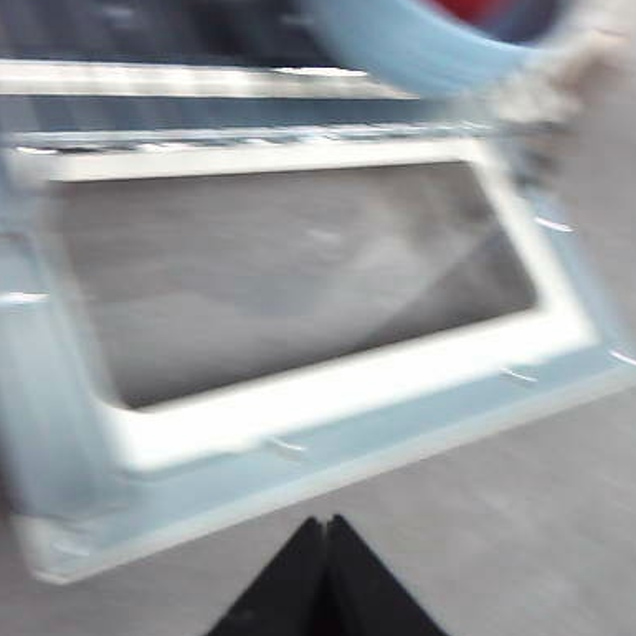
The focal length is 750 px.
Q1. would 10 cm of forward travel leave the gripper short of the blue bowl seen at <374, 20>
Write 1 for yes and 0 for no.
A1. 1

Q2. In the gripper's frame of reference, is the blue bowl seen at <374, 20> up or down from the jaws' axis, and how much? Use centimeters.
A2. up 9.2 cm

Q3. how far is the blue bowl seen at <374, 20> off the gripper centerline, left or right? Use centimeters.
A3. right 1.9 cm

